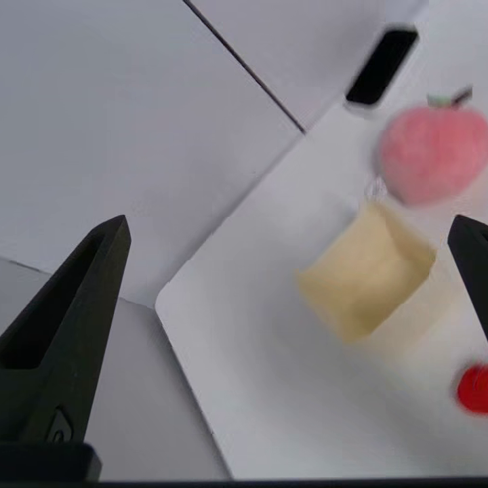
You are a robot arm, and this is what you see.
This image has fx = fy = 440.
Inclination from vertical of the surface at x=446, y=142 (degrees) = 63
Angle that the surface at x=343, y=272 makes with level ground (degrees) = 77
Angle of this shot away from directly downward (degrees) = 45
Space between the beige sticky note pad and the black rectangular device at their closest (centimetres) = 22
